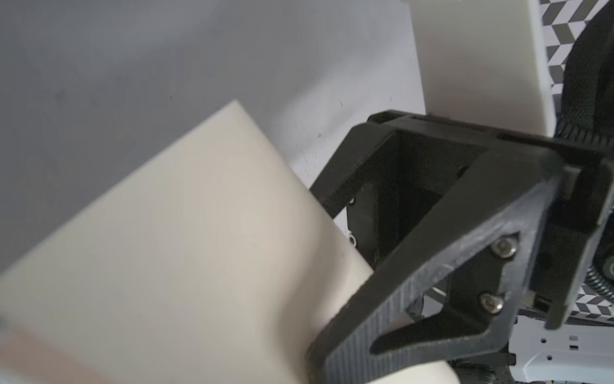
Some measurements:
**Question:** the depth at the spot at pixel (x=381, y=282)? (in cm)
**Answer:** 8.8 cm

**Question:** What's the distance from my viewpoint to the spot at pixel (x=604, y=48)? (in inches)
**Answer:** 5.2 in

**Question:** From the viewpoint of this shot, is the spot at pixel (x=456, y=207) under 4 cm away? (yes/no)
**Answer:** No

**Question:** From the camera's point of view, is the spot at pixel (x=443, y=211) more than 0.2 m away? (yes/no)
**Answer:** No

